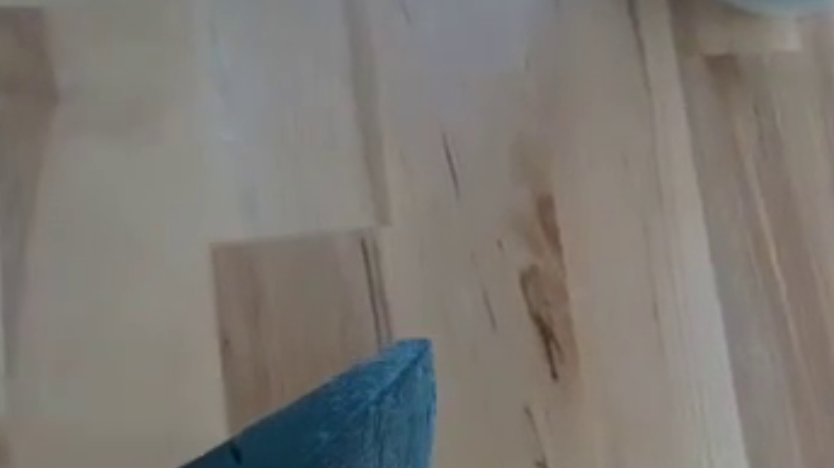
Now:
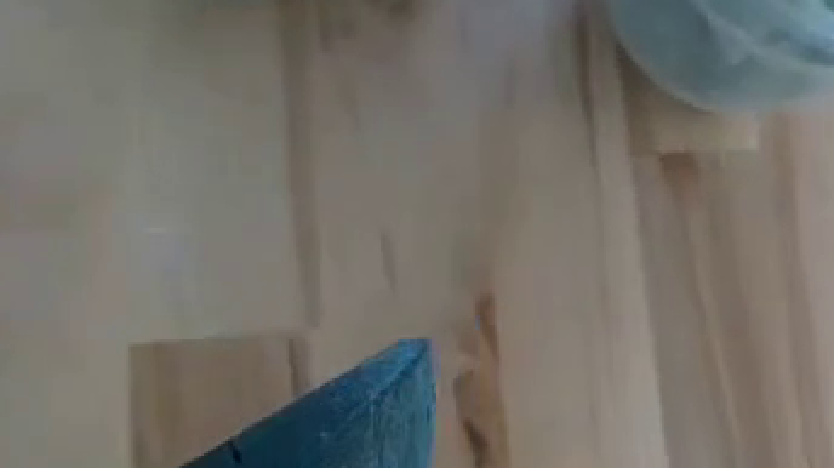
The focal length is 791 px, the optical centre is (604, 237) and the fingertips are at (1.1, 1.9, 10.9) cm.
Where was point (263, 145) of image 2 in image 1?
[323, 47]
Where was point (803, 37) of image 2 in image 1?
out of view
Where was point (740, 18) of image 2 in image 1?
out of view
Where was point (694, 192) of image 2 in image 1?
[740, 93]
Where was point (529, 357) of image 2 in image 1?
[591, 252]
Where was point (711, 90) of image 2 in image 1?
out of view
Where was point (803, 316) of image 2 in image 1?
out of view
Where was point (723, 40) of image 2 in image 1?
out of view
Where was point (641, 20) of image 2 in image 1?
out of view
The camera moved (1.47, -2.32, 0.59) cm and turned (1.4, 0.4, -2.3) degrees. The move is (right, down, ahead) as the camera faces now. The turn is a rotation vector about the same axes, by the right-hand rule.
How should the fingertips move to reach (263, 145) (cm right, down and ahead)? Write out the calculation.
In image 1: (323, 47)
Lens distortion: small
With the camera's turn undone = (323, 47) rotated by (-1.4, -0.4, 2.3) degrees = (326, 56)
Shift in y = 56 - 145 = -89 px
Pixels from centre = 56 - 237 = -181 px
Depth = (focal length * move down - pixels from centre * move ahead) / shift = (791 * (-2.32) - (-181) * 0.59) / (-89) = (-1835.12 - (-106.79)) / (-89) = -1728.33 / (-89) = 19.4 cm
Right of the camera = (x - centre x) * depth / focal length = (263 - 604) * 19.4 / 791 = -8.4 cm
Down from the camera = (y - centre y) * depth / focal length = (145 - 237) * 19.4 / 791 = -2.3 cm
From the fingertips = (right, down, depth) - fingertips = (-8.4, -2.3, 19.4) - (1.1, 1.9, 10.9) = (-9.5, -4.2, 8.5) cm
Between the fingers? no
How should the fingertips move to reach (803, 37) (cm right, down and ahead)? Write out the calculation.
In image 1: out of view, so can't triangulate
Estimated depth ≈ 16.4 cm
Right of the camera = (x - centre x) * depth / focal length = (803 - 604) * 16.4 / 791 = 4.1 cm
Down from the camera = (y - centre y) * depth / focal length = (37 - 237) * 16.4 / 791 = -4.1 cm
From the fingertips = (right, down, depth) - fingertips = (4.1, -4.1, 16.4) - (1.1, 1.9, 10.9) = (3.0, -6.0, 5.5) cm
Between the fingers? no
